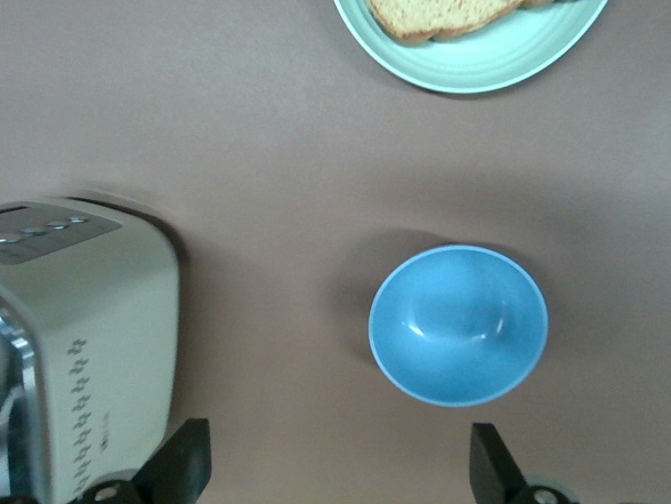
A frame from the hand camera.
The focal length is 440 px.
**Question:** Is 0.4 metres of forward travel enough to carry the fingertips beyond the point where they line up with the plate at pixel <478, 64>? Answer yes or no.
**Answer:** yes

**Question:** Answer up or down. In the frame, which way is the blue bowl at pixel <460, 327> from the plate at pixel <478, 64>?
**Answer:** down

**Question:** If I nudge the gripper to the left, will it move toward the plate at pixel <478, 64>? Answer yes or no.
**Answer:** no

**Question:** Does the blue bowl at pixel <460, 327> have to be shifted right or left in the frame to come in line with the gripper?
**Answer:** left

